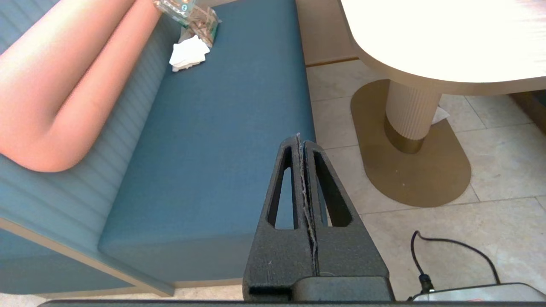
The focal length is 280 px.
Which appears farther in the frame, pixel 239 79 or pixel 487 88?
pixel 239 79

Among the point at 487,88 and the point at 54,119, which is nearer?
the point at 487,88

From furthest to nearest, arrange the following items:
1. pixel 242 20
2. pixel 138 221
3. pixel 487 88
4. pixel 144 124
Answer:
pixel 242 20 → pixel 144 124 → pixel 138 221 → pixel 487 88

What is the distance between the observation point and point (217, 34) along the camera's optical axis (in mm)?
1141

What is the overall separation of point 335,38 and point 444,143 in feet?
2.791

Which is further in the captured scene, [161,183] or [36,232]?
[161,183]

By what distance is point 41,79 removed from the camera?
54.1 centimetres

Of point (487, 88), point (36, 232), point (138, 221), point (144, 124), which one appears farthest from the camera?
point (144, 124)

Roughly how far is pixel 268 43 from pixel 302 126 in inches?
18.14

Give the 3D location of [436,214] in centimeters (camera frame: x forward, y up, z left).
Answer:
(104.1, -21.7, -61.6)

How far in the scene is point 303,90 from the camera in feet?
2.730

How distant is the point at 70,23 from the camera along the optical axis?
0.637 m

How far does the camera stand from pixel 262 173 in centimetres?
64.7

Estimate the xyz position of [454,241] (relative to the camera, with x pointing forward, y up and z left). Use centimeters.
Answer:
(97.2, -29.9, -63.9)

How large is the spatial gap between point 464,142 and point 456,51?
3.394 ft

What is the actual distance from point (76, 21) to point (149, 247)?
1.824 feet

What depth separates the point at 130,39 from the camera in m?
0.820

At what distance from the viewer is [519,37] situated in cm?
35.2

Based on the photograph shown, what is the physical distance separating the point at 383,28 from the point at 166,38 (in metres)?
0.926

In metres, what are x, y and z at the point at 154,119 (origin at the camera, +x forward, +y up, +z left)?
(0.870, 0.119, 0.371)

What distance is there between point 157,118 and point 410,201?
97.6cm

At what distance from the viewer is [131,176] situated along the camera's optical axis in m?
0.730

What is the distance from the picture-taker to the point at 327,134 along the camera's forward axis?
137.6cm
